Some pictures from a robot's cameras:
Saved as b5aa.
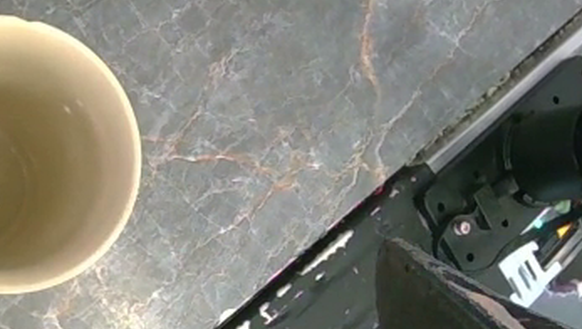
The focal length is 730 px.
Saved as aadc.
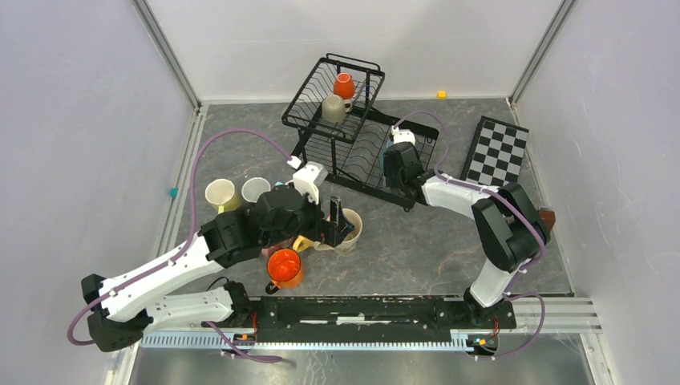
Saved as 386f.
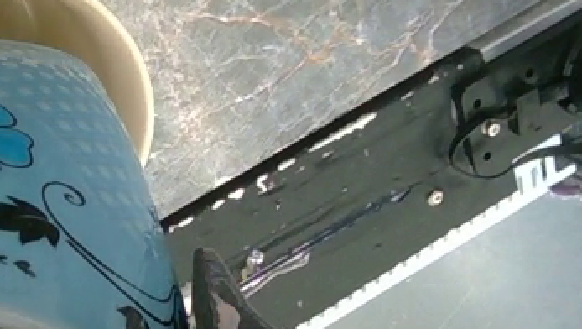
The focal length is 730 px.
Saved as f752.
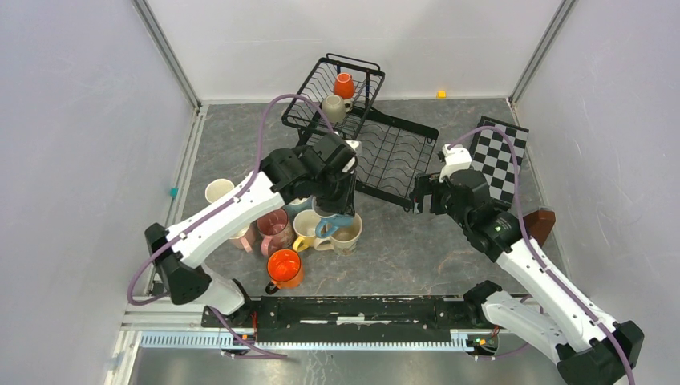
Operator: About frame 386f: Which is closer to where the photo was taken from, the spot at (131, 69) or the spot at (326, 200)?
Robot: spot at (131, 69)
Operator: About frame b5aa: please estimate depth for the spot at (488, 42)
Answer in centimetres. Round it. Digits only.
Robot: 55
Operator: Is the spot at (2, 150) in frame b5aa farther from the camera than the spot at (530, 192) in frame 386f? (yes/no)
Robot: no
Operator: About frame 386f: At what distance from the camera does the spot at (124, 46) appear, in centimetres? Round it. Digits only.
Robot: 21
